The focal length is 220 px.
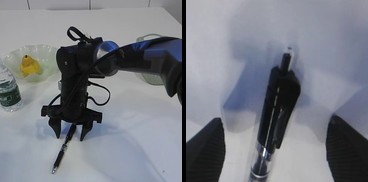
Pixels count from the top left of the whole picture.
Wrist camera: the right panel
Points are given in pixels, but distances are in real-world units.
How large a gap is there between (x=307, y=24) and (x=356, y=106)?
50 mm

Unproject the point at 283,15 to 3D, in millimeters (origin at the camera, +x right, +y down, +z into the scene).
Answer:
(3, -33, 95)

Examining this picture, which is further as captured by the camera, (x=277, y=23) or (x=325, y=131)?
(x=325, y=131)

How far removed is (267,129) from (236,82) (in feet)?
0.097

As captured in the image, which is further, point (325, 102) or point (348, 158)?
point (325, 102)

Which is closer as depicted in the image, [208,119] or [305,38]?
[305,38]

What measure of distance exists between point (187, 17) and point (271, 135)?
0.071 meters

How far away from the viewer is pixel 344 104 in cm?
11.4

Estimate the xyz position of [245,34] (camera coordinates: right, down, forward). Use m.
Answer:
(-0.015, -0.026, 0.101)

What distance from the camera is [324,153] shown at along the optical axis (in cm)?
13.4

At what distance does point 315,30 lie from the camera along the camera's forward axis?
0.096 m

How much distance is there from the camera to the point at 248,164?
0.479 ft

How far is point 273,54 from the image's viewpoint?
0.105m

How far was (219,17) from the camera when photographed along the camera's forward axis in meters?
0.098

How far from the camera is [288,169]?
14.5cm

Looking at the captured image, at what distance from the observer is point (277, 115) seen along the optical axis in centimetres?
11.1
